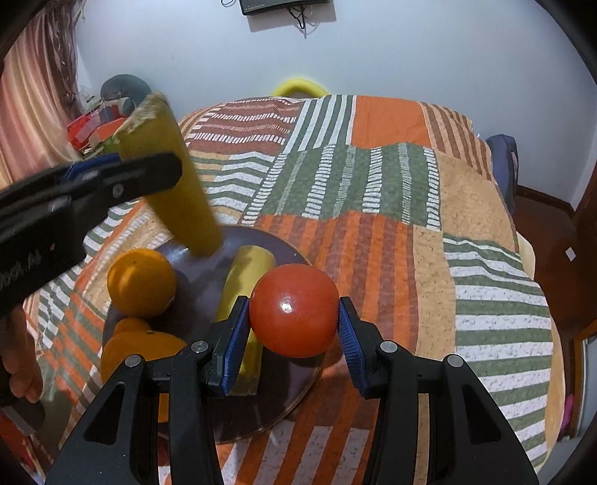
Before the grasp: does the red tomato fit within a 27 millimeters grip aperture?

no

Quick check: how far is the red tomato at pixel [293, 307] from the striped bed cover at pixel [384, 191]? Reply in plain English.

Looks like 170 millimeters.

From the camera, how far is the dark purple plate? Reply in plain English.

The dark purple plate sits about 109 millimeters away.

